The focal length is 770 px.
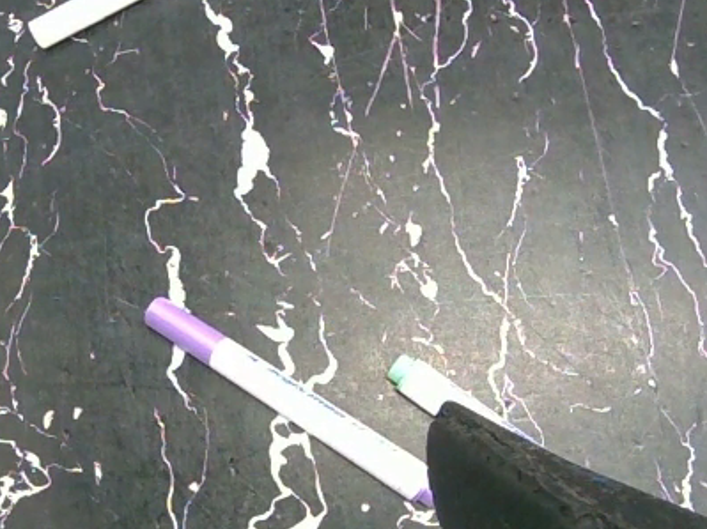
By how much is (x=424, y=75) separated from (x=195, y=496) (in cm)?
18.2

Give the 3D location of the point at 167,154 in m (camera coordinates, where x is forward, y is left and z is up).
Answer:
(0.303, 0.074, 0.044)

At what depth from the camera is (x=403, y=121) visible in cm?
30.6

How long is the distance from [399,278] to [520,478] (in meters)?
0.18

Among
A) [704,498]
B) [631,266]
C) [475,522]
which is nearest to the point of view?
[475,522]

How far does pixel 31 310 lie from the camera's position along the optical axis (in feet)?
0.94

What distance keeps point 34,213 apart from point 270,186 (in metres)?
0.10

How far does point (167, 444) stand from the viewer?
271mm

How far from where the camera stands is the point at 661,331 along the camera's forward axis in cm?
28.4

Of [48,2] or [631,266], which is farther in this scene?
[48,2]

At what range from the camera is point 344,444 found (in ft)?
0.87

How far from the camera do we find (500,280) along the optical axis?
0.949 feet

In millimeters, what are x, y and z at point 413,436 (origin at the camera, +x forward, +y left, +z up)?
(273, -20, -60)

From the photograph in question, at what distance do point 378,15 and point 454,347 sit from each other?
0.14 meters

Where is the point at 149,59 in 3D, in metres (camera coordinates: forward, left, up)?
(0.314, 0.084, 0.085)

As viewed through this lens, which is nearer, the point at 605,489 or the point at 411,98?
the point at 605,489

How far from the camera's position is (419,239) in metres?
0.29

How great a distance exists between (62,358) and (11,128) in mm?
102

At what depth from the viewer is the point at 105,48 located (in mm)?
316

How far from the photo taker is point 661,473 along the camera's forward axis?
0.27 m

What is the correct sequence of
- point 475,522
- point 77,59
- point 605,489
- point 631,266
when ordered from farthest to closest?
1. point 77,59
2. point 631,266
3. point 475,522
4. point 605,489

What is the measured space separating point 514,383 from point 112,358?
0.479ft

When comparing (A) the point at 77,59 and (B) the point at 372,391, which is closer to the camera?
(B) the point at 372,391
